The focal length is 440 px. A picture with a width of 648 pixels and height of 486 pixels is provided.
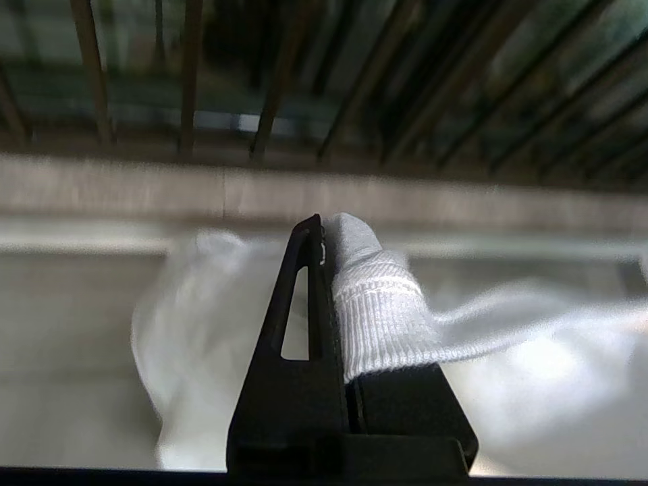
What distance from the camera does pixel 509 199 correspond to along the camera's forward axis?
1067mm

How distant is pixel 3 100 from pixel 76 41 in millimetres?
160

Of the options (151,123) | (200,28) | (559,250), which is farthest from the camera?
(559,250)

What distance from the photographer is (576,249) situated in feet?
4.349

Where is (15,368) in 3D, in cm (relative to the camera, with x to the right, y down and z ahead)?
(-61.6, 25.0, 81.9)

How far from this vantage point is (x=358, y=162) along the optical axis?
897mm

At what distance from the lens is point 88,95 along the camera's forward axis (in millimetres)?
697

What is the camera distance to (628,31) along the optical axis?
73.5 cm

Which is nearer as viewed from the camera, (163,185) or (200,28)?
(200,28)

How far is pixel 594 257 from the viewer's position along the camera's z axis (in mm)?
1432

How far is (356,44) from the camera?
68.9cm

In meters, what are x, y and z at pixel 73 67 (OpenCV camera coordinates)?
(-0.389, -0.272, 0.648)

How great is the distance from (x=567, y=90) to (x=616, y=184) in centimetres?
44.1

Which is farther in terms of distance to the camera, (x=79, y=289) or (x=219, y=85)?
(x=79, y=289)

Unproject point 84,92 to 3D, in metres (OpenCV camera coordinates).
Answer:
(-0.396, -0.248, 0.692)

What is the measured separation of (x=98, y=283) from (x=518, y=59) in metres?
0.936

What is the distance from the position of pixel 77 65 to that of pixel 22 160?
212 millimetres

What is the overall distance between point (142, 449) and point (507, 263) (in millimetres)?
1107

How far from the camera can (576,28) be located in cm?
68.5

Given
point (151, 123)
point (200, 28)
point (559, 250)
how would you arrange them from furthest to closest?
point (559, 250) > point (151, 123) > point (200, 28)

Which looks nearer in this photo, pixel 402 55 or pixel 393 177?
pixel 402 55

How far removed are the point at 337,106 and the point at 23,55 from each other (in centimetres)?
50.5

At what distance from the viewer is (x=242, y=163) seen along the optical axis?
831 millimetres
